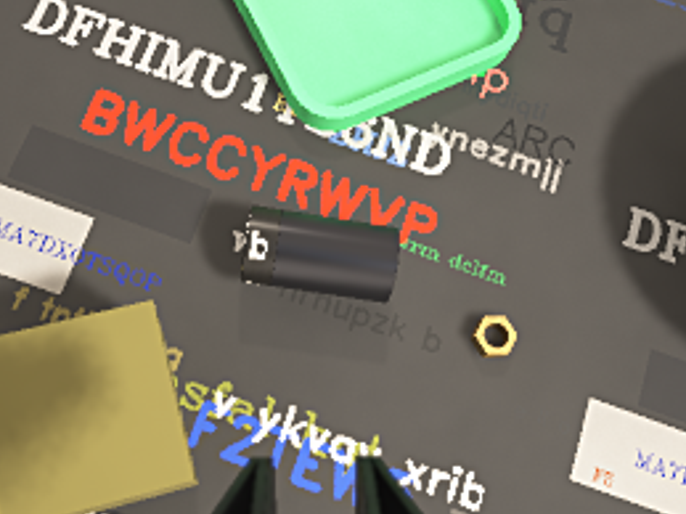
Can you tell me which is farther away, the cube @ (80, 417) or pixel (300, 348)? Farther: pixel (300, 348)
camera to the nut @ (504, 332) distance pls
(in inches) Close to 11.6 inches.
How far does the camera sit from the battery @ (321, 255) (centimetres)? 27.0 centimetres from the camera.
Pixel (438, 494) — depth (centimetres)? 27.9 centimetres from the camera.
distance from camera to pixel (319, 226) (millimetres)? The camera is 274 millimetres from pixel (319, 226).
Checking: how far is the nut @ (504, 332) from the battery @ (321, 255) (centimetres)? roughly 7.3 centimetres
